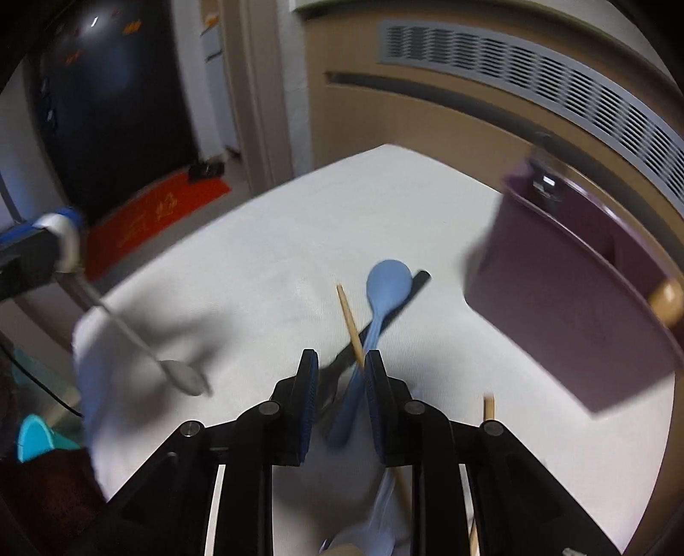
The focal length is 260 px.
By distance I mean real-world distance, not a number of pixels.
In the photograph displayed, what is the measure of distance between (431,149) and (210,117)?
1735 millimetres

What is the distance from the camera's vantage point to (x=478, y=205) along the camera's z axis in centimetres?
27.6

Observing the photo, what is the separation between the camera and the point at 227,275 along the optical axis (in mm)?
218

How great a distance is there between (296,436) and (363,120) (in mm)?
490

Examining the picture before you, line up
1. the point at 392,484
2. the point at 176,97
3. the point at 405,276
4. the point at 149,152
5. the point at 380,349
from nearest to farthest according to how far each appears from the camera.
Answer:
the point at 392,484, the point at 380,349, the point at 405,276, the point at 176,97, the point at 149,152

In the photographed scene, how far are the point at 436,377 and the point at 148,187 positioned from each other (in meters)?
2.033

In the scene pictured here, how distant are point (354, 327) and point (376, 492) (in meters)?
0.112

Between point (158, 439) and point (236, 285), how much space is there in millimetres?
141

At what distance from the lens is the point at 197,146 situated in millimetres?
1449

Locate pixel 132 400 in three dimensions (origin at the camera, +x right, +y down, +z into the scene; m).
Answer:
(-0.162, 0.086, 0.143)

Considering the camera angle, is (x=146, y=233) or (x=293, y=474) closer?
(x=293, y=474)

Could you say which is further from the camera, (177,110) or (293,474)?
(177,110)

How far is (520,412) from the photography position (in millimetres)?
135

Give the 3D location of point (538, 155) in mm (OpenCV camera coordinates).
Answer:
(134, -92, 123)

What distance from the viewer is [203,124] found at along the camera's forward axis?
4.467 ft

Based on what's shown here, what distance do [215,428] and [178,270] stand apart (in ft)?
0.676

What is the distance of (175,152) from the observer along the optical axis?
4.507 feet

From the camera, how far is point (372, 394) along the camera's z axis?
0.091 meters

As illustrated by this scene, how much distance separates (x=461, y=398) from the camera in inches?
5.81

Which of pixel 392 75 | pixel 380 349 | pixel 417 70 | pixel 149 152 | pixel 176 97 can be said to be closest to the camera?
pixel 380 349

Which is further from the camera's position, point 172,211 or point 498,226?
point 172,211

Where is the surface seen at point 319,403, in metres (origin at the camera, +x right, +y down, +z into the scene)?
(-0.012, 0.069, 0.151)

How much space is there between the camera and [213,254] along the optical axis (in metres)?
0.236
